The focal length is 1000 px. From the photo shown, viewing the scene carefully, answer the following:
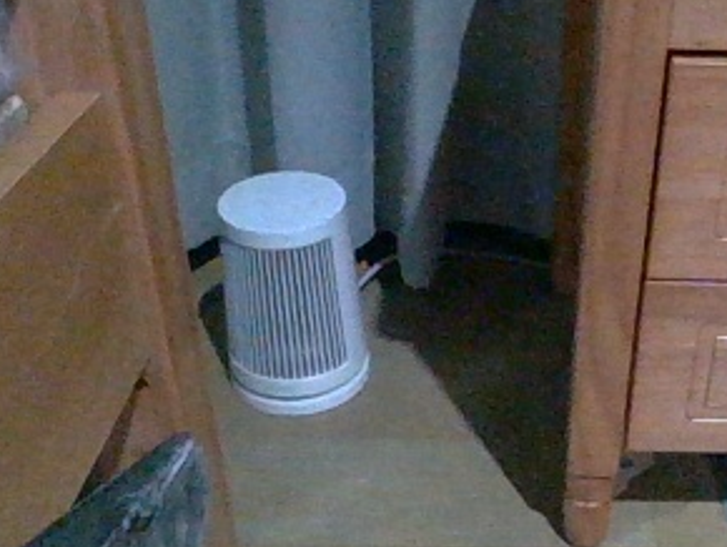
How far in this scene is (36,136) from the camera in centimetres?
48.8

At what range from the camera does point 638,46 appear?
54.3 cm

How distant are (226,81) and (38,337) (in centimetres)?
58.3

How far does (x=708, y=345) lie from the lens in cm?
65.5

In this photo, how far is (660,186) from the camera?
1.942ft

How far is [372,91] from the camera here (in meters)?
1.009

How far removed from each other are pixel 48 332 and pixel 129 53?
168 mm

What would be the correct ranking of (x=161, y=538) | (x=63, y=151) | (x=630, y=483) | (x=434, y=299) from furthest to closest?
(x=434, y=299) > (x=630, y=483) > (x=63, y=151) > (x=161, y=538)

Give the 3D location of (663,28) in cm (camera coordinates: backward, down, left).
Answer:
(-53.4, -13.5, -16.5)

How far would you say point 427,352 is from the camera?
1025 mm

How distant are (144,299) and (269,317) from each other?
12.36 inches

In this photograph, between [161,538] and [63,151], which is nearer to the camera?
[161,538]

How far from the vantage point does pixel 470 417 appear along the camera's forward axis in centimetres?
93.5

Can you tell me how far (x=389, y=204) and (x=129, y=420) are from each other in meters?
0.510

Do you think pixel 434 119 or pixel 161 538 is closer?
pixel 161 538

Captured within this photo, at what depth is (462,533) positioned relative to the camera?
816 mm

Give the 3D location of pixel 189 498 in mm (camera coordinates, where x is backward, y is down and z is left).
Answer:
(-108, 23, 18)

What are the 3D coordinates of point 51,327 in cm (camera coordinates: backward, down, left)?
(-48.2, 2.5, 14.0)

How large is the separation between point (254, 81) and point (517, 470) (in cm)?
45.8

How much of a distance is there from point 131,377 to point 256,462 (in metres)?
0.335

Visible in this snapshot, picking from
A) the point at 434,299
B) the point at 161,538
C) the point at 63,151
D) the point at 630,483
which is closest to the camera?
the point at 161,538

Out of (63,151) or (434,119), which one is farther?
(434,119)

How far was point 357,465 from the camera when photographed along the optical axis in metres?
0.894
